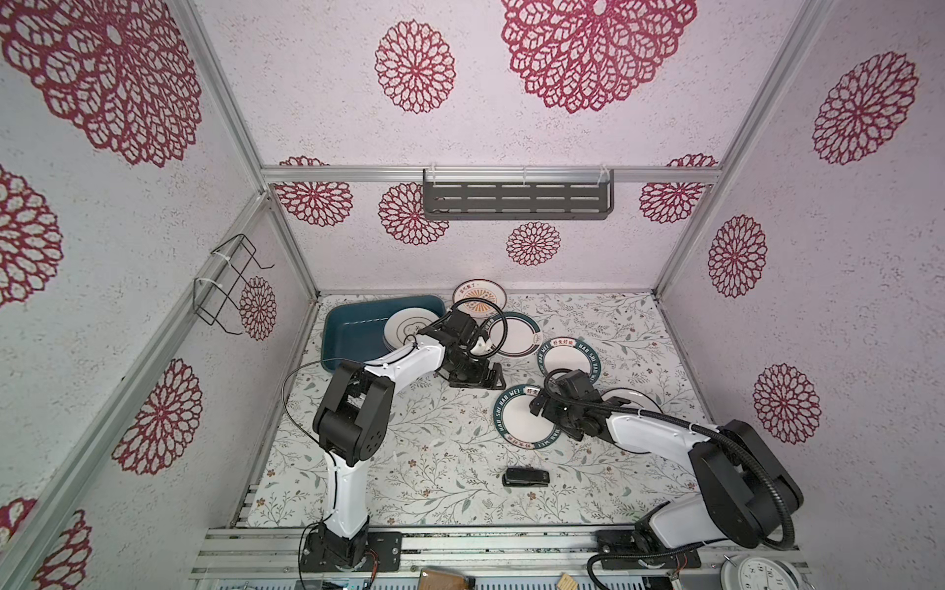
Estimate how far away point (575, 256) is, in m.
1.200
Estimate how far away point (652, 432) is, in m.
0.561
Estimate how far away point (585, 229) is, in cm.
111.8
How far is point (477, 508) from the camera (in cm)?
81.3
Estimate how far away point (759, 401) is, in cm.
87.0
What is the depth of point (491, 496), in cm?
83.0
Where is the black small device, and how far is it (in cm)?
(513, 476), 81.8 cm
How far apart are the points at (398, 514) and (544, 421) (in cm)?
41.3
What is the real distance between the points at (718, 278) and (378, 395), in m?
0.981
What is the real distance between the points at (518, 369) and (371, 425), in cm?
59.9
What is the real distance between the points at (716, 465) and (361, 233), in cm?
102.1
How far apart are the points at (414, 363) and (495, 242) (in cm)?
64.8
